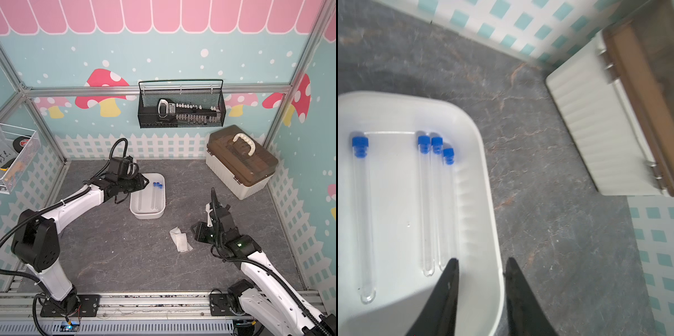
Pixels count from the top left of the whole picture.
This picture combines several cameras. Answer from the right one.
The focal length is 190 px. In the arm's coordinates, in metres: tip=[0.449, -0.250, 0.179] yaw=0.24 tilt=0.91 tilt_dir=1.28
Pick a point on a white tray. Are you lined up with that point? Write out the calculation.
White tray: pixel (396, 110)
Spot straight below the gripper: (407, 242)
Gap right in the picture ≈ -0.037 m
Gap up in the picture ≈ 0.123 m
Picture right, in the arm's axes = (cos(yaw), sin(yaw)) = (cos(0.24), sin(0.24)) = (0.971, 0.238)
Picture up, in the arm's axes = (-sin(yaw), cos(yaw)) = (-0.238, 0.971)
Move = gap right · picture right + gap up · picture up = -0.037 · (0.971, 0.238) + 0.123 · (-0.238, 0.971) = (-0.065, 0.111) m
Goal = tip + move = (0.449, -0.250) + (-0.065, 0.111) = (0.384, -0.139) m
Length of the move = √((-0.065)² + 0.111²) = 0.129 m
Lined up (within 0.02 m)? 0.129 ≥ 0.02, so no
